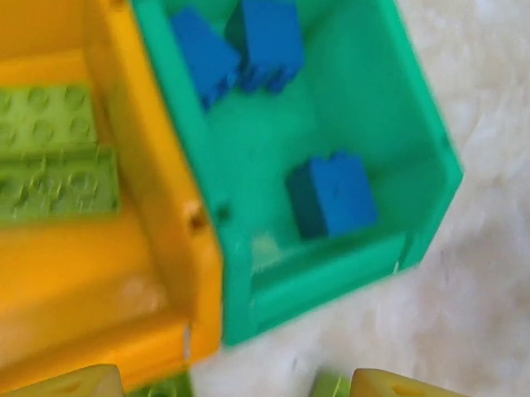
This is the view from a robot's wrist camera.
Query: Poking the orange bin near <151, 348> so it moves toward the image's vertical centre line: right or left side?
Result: Left.
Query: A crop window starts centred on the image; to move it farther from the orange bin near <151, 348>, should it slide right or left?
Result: Right.
